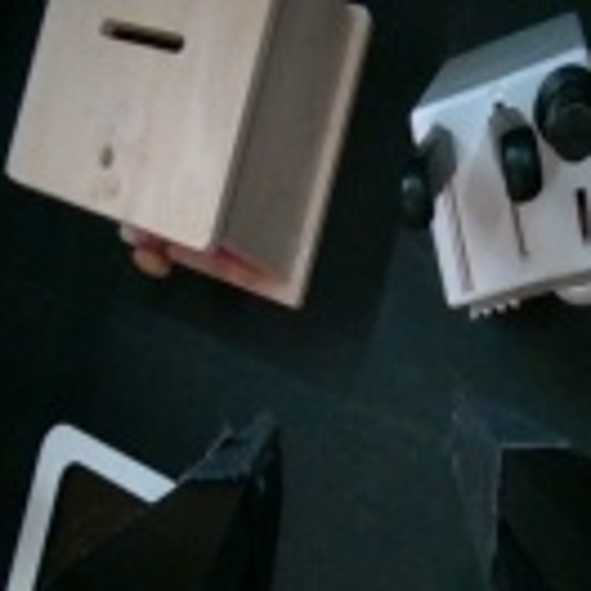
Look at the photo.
how far is point x=570, y=508 from the cleaver seen at x=517, y=190 in real life
Answer in a sentence. A straight line from the cleaver seen at x=517, y=190 to point x=570, y=508 would be 0.168 metres long.
is the cleaver seen at x=517, y=190 further away than 0.47 metres from cam
(yes/no) No.
If I'm looking through this camera, how far away is point x=570, y=508? Answer in a sentence. The depth of point x=570, y=508 is 0.093 metres.
If I'm looking through this camera, how far away is point x=364, y=248? Answer in a sentence. From the viewpoint of this photo, point x=364, y=248 is 0.437 metres away.
ok so point x=199, y=217 and point x=472, y=6, which one is further away from the camera in this shot
Answer in a sentence. Seen from the camera, of point x=199, y=217 and point x=472, y=6 the further one is point x=472, y=6.
